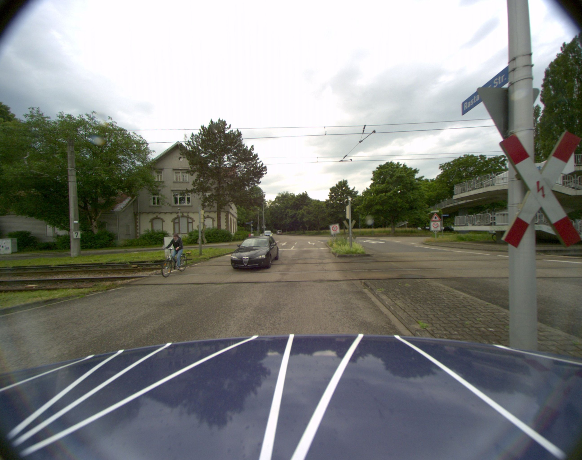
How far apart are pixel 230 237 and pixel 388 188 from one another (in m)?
27.7

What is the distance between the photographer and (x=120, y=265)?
12429 millimetres

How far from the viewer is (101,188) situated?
21.5m

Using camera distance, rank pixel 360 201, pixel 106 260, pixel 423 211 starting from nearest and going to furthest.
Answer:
pixel 106 260, pixel 423 211, pixel 360 201

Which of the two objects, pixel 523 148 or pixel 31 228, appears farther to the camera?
pixel 31 228

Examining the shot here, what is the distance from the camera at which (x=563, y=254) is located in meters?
9.62

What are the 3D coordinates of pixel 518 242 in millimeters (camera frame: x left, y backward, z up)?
(-15783, -14232, -699)

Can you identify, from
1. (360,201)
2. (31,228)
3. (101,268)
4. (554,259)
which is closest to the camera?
(554,259)

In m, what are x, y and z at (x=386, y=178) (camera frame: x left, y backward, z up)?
(-16.00, -34.48, 9.15)

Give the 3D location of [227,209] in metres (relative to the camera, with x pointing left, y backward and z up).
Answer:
(10.07, -31.95, 3.54)

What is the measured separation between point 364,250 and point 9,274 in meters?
18.6

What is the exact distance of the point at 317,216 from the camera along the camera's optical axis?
176ft

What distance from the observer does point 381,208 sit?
3704 cm

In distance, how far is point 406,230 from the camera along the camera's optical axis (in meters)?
39.0

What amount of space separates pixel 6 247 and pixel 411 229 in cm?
5422

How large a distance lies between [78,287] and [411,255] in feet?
48.2

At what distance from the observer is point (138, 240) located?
25.4 metres

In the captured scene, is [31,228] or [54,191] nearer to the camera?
[54,191]

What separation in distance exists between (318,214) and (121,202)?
40.3 metres

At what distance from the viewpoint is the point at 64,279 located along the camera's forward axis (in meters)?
9.16

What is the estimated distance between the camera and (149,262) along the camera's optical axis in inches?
485

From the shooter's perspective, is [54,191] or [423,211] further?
[423,211]

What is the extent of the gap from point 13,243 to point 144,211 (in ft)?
39.6
